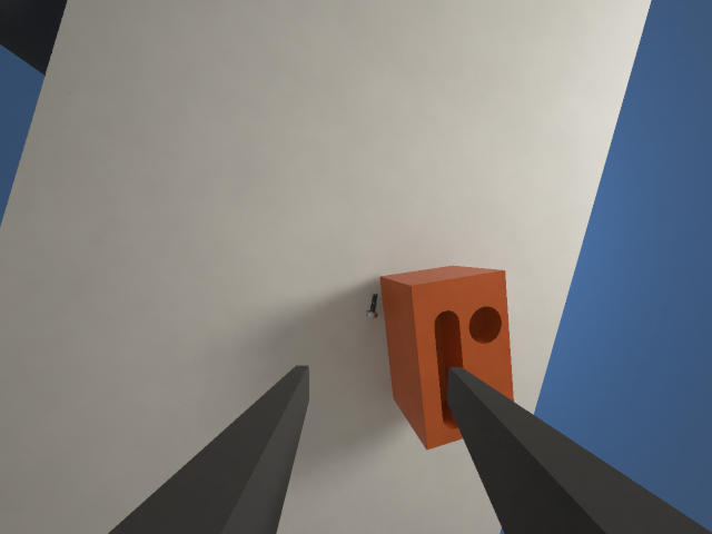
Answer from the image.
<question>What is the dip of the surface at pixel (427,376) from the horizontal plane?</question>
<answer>0°</answer>
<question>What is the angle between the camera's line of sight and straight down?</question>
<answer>13°</answer>
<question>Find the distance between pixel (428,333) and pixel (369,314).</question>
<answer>6.9 centimeters</answer>
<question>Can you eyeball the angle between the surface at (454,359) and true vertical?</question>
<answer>0°</answer>
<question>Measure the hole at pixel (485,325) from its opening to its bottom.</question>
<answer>1.9 centimeters</answer>
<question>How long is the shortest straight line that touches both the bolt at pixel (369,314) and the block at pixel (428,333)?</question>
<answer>0.6 centimeters</answer>
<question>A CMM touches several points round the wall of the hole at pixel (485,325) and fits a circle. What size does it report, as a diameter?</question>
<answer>3.1 centimeters</answer>
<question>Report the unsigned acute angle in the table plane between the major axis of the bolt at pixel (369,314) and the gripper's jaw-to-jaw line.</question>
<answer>81°</answer>
